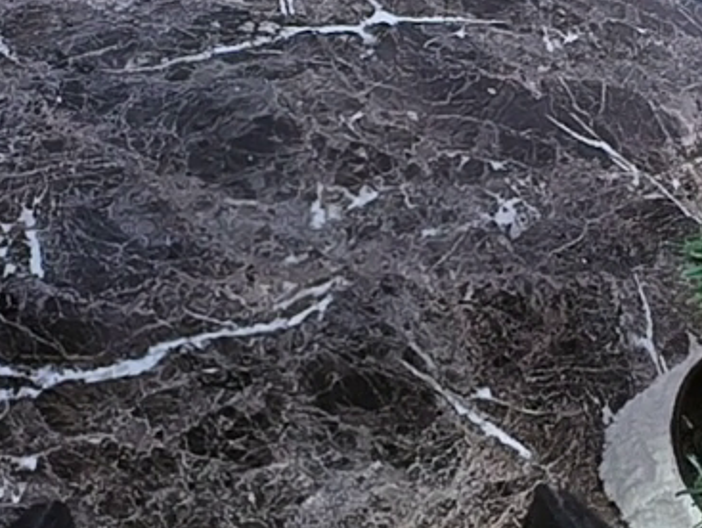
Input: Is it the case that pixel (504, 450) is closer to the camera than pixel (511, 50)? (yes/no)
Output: yes
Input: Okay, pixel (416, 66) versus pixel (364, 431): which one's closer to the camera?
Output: pixel (364, 431)
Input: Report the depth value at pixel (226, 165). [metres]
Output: about 0.344 m
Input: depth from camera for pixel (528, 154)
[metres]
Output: about 0.411 m
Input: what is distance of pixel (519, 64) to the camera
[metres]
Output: about 0.447 m
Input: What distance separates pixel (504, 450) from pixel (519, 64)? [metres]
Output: about 0.271 m
